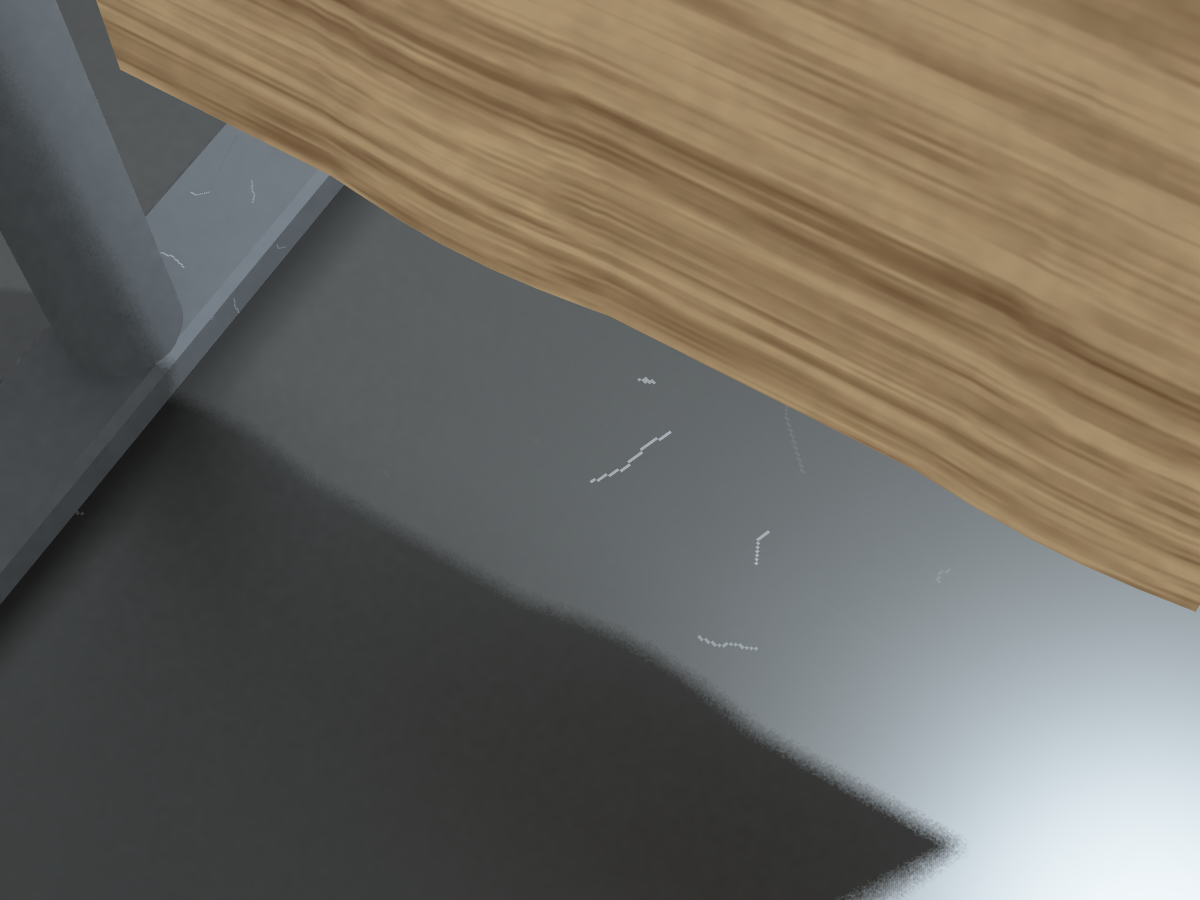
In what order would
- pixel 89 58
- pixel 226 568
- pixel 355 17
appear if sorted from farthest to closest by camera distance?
pixel 89 58 → pixel 226 568 → pixel 355 17

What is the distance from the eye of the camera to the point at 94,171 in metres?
0.361

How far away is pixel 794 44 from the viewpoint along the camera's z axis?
19.0 cm

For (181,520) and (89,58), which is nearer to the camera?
(181,520)

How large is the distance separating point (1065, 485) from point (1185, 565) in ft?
0.054

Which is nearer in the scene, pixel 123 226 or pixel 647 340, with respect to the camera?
pixel 123 226

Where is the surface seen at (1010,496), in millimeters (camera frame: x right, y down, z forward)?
(49, 6, 230)

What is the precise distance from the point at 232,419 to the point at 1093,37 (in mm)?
282

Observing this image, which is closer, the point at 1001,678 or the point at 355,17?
the point at 355,17

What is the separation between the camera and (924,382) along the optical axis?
22.3 cm

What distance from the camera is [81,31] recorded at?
475 millimetres

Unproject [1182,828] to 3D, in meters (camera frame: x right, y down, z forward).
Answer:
(0.111, 0.072, 0.369)

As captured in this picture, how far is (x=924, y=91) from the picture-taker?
18.5 cm

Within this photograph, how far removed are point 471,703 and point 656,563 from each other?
0.158 ft

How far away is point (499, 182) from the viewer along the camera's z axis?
0.238 meters

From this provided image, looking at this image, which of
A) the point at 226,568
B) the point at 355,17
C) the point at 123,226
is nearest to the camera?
the point at 355,17

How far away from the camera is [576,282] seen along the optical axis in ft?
0.815

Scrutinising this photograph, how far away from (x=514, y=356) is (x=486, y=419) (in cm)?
1.7

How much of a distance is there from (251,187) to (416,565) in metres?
0.098

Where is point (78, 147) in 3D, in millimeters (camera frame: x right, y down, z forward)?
(-95, -55, 353)

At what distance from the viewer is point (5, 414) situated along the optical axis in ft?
1.341

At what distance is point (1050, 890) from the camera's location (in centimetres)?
36.4

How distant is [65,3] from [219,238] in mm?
95
